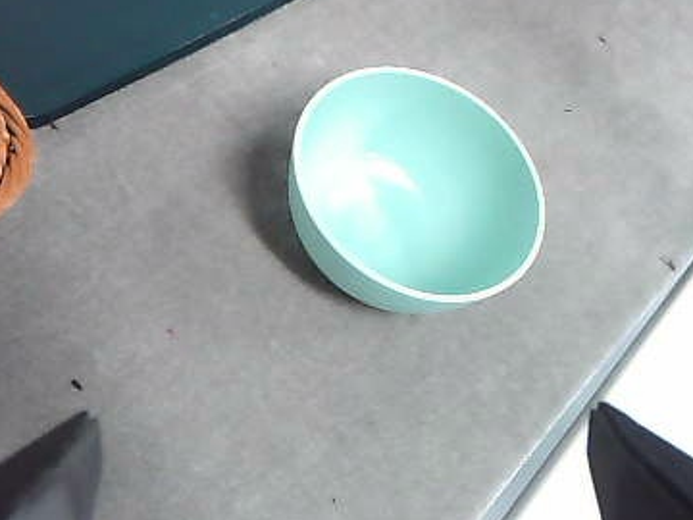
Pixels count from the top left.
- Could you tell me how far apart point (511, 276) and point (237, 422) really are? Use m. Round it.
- ~0.13 m
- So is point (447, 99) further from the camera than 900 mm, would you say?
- No.
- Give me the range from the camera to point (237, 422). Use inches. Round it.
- That's 14 in.
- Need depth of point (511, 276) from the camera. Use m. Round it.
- The depth is 0.38 m.
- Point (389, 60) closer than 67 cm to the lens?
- Yes.
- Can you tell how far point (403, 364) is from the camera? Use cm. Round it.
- Roughly 40 cm.
